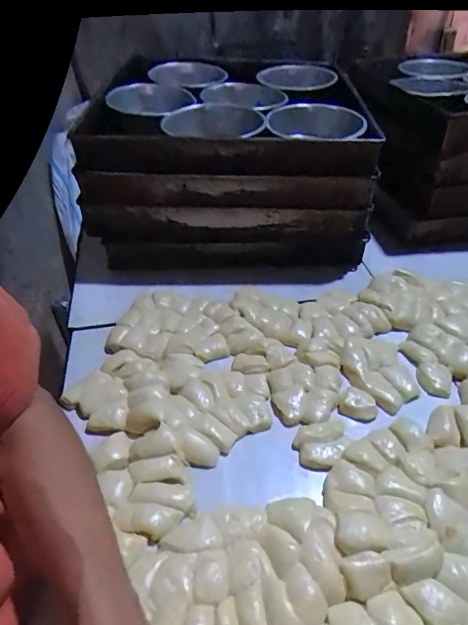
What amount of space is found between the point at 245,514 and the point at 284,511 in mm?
38

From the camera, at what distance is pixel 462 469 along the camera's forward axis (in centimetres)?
41.9

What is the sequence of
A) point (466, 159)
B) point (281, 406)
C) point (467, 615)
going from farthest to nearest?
point (466, 159) > point (281, 406) > point (467, 615)

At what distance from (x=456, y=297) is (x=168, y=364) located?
17.97 inches

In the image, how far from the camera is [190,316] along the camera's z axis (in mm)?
606

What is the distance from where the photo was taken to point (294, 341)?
0.566 metres

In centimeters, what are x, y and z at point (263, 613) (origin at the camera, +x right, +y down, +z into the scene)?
(2.4, 24.4, 32.9)

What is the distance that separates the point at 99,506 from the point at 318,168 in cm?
50.5

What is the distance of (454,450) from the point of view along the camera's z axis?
17.29 inches

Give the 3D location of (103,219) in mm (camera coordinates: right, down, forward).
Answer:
(-201, -143, 626)

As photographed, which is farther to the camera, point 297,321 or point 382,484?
point 297,321

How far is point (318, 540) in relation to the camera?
14.48 inches

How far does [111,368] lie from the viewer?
20.57 inches

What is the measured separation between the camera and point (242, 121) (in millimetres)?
646

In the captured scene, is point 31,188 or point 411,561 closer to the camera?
point 411,561

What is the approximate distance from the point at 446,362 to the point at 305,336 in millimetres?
187

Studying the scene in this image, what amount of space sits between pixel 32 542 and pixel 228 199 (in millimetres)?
482

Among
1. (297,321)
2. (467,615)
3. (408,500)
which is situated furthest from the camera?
(297,321)

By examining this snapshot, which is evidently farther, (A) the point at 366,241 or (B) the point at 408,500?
(A) the point at 366,241

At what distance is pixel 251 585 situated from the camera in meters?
0.344

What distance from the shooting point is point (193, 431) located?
0.450m

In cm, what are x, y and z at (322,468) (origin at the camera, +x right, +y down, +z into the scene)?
(9.4, 16.6, 43.4)

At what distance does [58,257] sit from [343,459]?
1.666m
